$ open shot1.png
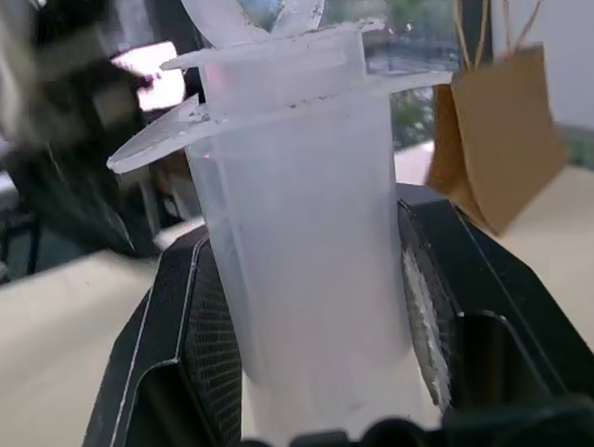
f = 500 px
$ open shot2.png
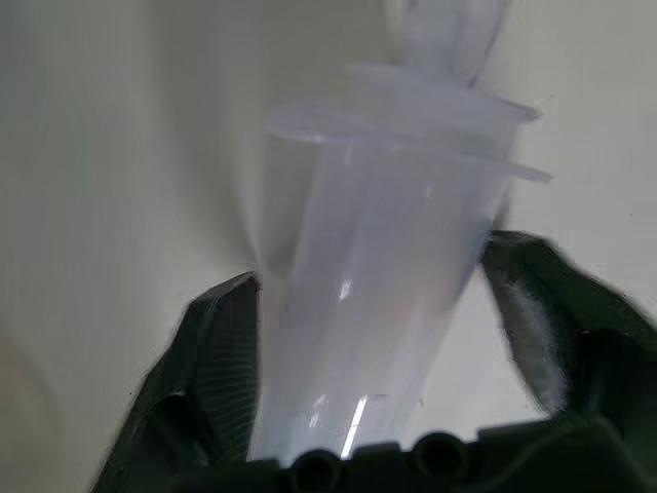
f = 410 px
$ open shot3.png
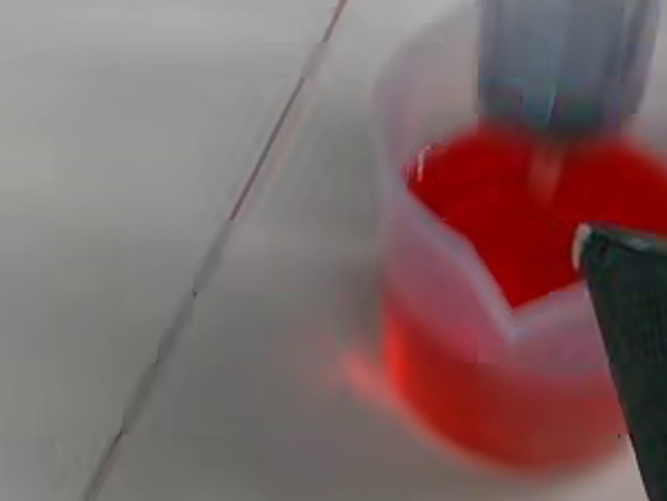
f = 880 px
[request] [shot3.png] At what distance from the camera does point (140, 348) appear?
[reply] 0.292 metres from the camera.
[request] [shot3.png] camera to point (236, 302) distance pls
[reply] Close to 0.301 metres.
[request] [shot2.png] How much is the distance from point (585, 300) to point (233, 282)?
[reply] Straight line: 0.069 metres.
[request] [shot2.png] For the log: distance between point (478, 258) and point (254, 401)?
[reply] roughly 0.059 metres
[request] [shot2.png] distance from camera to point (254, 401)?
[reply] Approximately 0.087 metres.
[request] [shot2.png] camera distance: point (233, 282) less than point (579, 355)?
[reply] no
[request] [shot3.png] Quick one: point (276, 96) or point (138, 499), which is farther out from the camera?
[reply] That's point (276, 96).
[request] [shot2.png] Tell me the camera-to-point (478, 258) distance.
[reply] I'd say 0.093 metres.
